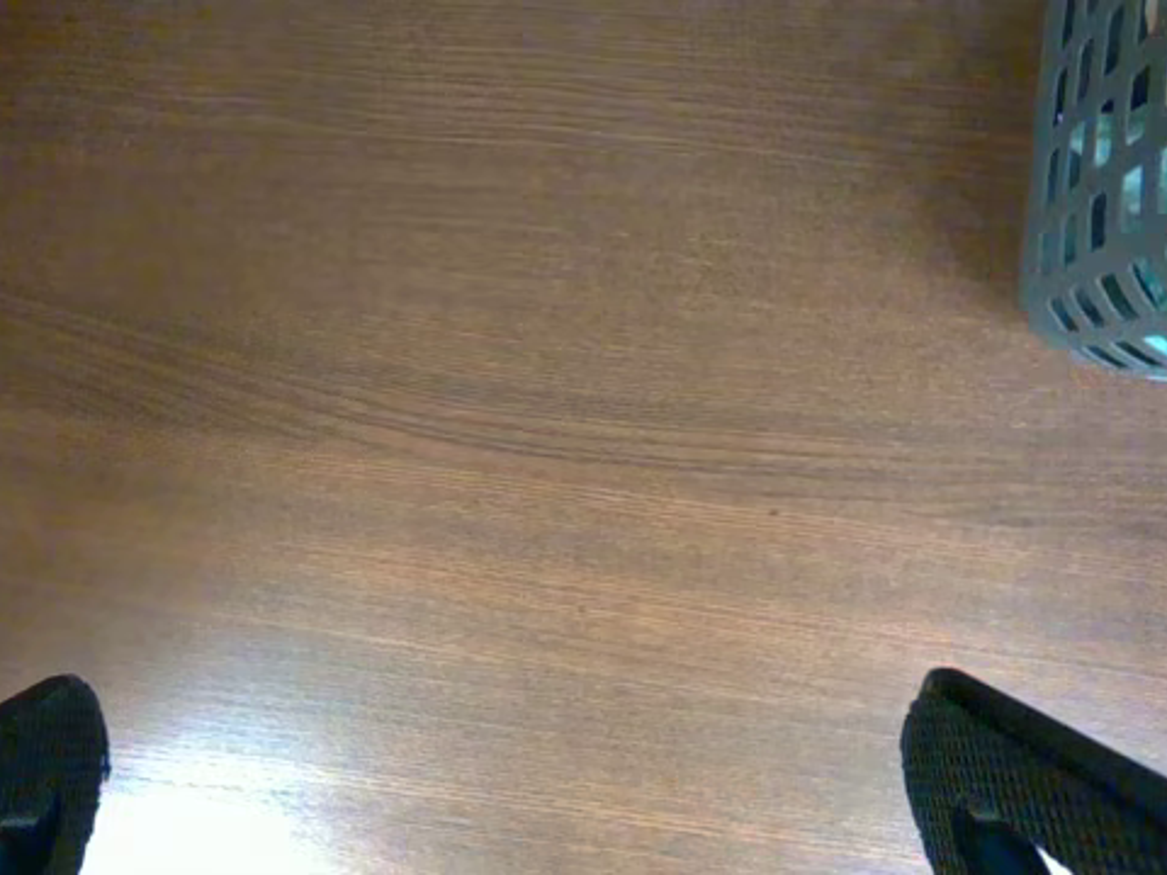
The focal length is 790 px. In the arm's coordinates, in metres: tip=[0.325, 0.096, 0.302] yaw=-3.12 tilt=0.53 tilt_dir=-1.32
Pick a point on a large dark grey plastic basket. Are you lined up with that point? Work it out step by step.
Large dark grey plastic basket: pixel (1163, 232)
Going straight down, the gripper lands at: (606, 541)
Offset right in the picture ≈ 0.177 m
Offset up in the picture ≈ 0.109 m
Picture right, in the arm's axes = (cos(yaw), sin(yaw)) = (cos(-3.12), sin(-3.12)) = (-1.000, -0.022)
Picture up, in the arm's axes = (-sin(yaw), cos(yaw)) = (0.022, -1.000)
Move = offset right × picture right + offset up × picture up = 0.177 × (-1.000, -0.022) + 0.109 × (0.022, -1.000) = (-0.175, -0.113) m
Target = tip + move = (0.325, 0.096) + (-0.175, -0.113) = (0.150, -0.017) m
Length of the move = √((-0.175)² + (-0.113)²) = 0.208 m
Lined up (within 0.02 m)? 0.208 ≥ 0.02, so no
